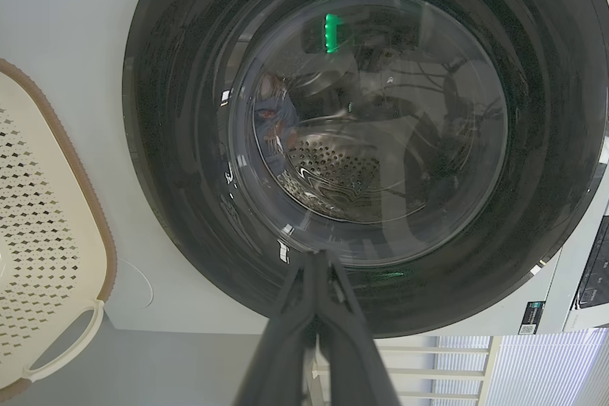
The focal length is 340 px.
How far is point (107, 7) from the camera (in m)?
0.315
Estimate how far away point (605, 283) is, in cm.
40.1
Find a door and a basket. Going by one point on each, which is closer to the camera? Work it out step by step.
Door: at (173, 97), depth ≈ 31.9 cm
Basket: at (0, 187), depth ≈ 38.4 cm
Compare the depths: 31.9 < 38.4
Answer: door
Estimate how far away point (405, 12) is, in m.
0.298
